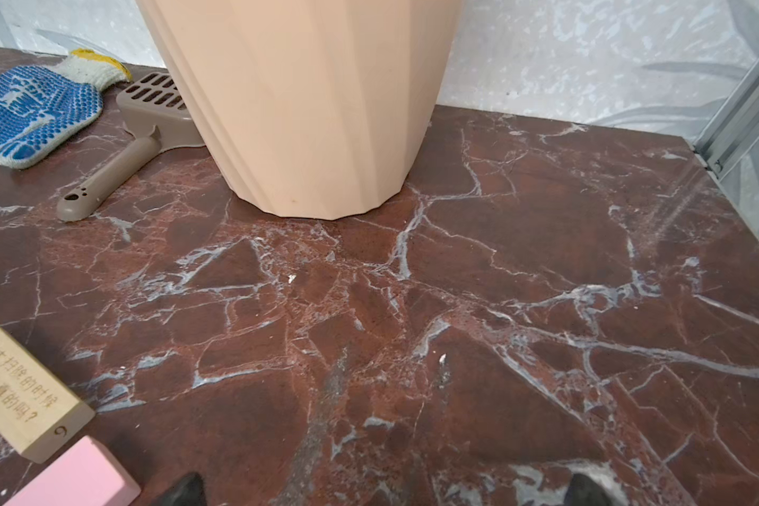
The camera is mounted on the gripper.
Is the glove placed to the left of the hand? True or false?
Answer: True
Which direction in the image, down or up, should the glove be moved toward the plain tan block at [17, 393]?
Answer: Down
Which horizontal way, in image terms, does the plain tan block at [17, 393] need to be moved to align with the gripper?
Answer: Right
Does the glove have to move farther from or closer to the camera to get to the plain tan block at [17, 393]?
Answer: Closer
